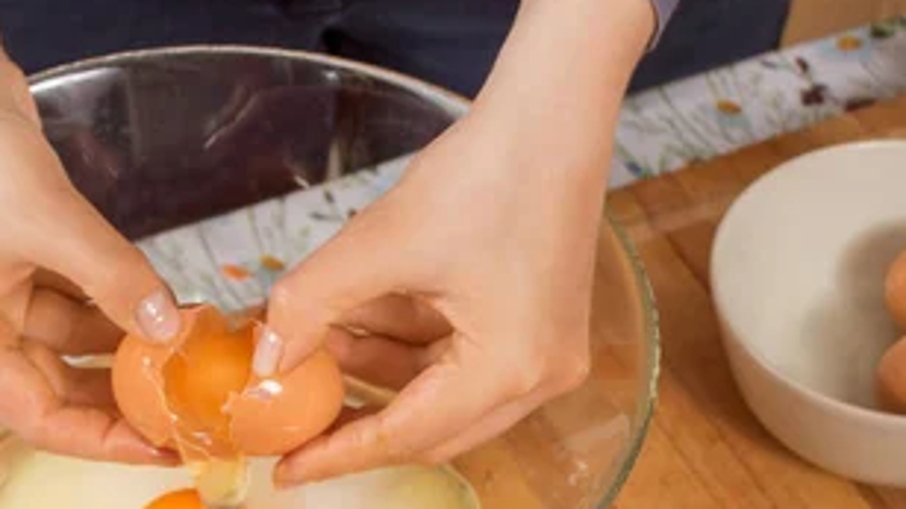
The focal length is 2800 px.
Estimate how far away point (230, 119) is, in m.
0.95
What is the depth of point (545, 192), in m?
0.77
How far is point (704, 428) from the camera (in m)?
0.94
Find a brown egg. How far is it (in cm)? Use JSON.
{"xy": [222, 392], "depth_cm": 81.5}
